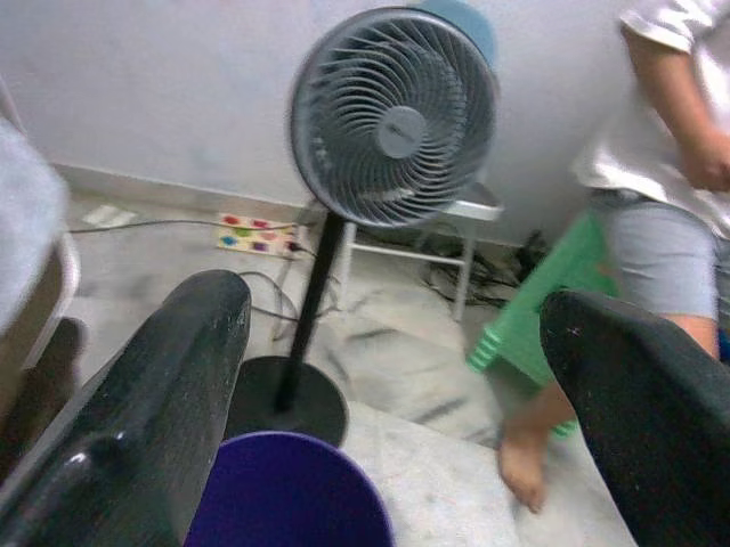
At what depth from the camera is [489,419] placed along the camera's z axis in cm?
114.6

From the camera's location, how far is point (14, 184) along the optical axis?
0.262 m

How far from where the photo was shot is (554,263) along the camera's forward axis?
3.596ft

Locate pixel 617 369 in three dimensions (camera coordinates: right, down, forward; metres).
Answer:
(0.040, 0.015, 0.076)

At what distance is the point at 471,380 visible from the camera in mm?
1235

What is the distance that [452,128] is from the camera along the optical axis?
1.883ft

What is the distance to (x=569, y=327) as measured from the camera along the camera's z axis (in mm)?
93

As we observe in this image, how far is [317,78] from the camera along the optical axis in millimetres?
513

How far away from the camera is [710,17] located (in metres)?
0.796

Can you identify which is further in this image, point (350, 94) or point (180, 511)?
point (350, 94)

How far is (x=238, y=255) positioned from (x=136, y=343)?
128.7 cm

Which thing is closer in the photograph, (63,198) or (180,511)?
(180,511)

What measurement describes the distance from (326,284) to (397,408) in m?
0.433

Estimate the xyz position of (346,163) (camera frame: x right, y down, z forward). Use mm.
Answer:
(-30, -138, 568)

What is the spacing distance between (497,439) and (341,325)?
477mm

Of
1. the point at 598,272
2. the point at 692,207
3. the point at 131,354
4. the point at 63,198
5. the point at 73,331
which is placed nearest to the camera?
the point at 131,354

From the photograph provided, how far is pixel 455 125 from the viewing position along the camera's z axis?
574mm

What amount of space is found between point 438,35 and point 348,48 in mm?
105

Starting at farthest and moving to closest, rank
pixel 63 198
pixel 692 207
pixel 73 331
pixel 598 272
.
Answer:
pixel 598 272
pixel 692 207
pixel 73 331
pixel 63 198

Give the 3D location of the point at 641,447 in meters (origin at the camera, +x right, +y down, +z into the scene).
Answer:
(0.041, 0.026, 0.070)

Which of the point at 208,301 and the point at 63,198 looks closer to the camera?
the point at 208,301

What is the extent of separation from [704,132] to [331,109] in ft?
2.218

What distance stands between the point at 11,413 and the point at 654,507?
45.4 cm
